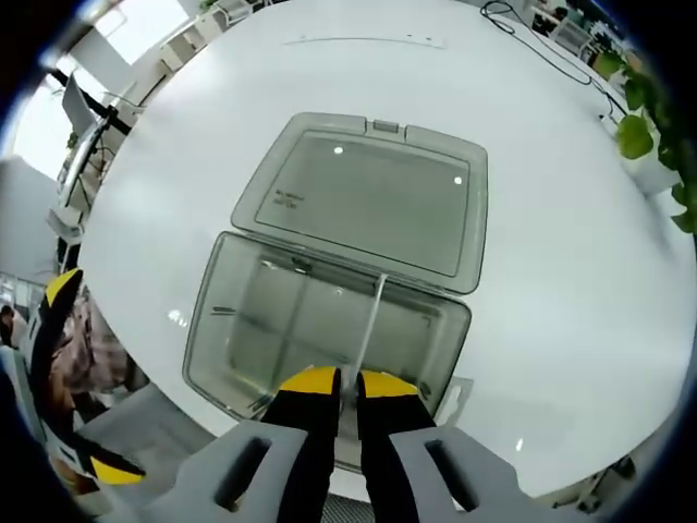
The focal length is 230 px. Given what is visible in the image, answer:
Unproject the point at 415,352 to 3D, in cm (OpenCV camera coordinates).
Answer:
(4.5, 5.9, 14.7)

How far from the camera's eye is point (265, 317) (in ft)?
0.546

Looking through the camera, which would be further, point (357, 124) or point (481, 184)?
point (357, 124)

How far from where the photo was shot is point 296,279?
168 millimetres

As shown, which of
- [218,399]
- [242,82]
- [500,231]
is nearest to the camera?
[218,399]

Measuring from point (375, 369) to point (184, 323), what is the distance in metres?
0.182

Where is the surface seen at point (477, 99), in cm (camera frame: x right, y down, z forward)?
(14.7, -19.1, 18.2)

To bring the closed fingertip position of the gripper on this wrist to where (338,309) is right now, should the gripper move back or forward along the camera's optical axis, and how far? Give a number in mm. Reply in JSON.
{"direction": "forward", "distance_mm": 34}

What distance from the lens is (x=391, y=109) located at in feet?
0.624

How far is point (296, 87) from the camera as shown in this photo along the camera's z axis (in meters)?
0.219

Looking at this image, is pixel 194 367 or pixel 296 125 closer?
pixel 194 367

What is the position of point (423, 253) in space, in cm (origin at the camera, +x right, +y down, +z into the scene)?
(4.3, -0.8, 13.0)

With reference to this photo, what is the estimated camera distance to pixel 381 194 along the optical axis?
14.5 cm

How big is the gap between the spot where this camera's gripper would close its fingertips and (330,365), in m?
0.034

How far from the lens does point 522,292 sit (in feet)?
0.466

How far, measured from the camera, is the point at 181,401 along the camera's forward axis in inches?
6.44

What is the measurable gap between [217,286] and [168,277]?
115 millimetres

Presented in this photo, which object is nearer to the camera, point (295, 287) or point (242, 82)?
point (295, 287)

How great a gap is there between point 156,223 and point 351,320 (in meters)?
0.268

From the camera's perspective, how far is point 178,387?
0.167 metres

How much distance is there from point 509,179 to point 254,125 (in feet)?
0.893

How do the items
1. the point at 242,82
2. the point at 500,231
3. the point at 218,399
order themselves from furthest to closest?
1. the point at 242,82
2. the point at 500,231
3. the point at 218,399

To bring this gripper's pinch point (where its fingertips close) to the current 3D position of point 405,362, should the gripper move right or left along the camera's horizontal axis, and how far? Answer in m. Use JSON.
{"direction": "right", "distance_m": 0.035}

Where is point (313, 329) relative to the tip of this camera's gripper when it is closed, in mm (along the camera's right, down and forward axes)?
(-30, -16, 34)

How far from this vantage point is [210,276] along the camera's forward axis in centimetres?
13.3

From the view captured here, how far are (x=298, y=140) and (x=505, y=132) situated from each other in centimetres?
20.8

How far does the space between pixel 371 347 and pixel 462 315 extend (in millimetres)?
68
